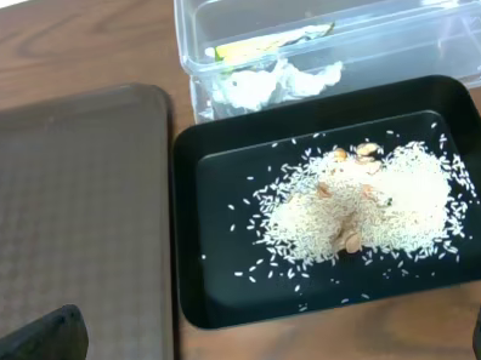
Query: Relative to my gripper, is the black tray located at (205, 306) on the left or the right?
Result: left
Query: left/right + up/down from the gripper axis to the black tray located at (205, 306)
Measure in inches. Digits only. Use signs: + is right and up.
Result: [-2.2, -6.0]
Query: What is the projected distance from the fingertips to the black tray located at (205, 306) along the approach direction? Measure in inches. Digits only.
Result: 7.5
